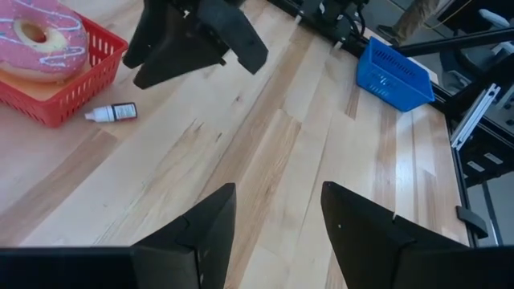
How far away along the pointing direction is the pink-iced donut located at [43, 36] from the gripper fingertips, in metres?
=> The pink-iced donut located at [43, 36]: 0.156 m.
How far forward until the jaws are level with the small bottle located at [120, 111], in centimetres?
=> Around 17.8 cm to go.
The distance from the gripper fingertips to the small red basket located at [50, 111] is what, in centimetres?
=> 23.6 cm from the fingertips.
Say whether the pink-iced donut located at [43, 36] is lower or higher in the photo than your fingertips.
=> The pink-iced donut located at [43, 36] is higher in the photo.
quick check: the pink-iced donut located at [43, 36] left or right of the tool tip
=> My answer: left.
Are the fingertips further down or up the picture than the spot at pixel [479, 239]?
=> In the picture, the fingertips appear further up.
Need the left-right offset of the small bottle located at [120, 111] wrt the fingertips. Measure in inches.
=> 6.3 in left.
